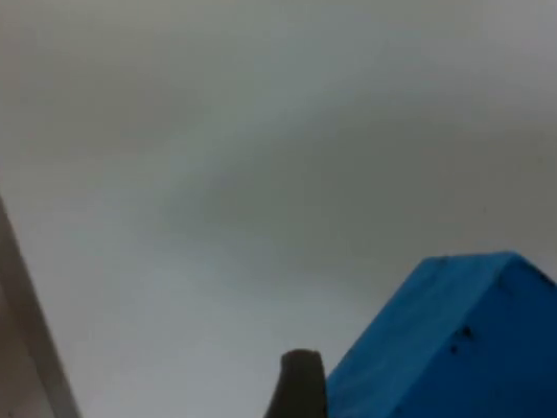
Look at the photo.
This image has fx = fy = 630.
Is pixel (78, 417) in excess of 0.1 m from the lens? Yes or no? yes
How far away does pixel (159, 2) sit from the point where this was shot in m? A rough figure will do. Its depth is about 0.23 m.
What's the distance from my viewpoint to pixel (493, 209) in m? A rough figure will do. 0.24 m, roughly.
